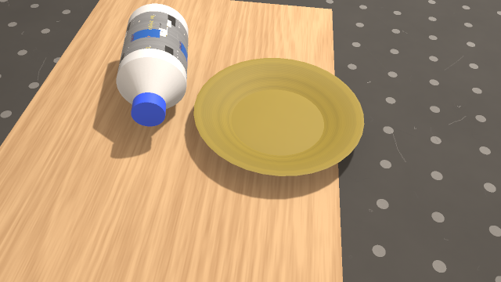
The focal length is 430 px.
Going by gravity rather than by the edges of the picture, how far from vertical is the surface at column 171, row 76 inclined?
31°
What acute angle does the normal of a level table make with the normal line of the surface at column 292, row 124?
0°
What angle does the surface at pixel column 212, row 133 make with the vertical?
66°
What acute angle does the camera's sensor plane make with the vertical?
47°
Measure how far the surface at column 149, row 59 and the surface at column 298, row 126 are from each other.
154mm
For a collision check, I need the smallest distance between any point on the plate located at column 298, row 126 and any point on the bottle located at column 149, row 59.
12mm
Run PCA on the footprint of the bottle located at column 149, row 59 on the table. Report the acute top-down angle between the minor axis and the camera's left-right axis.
7°
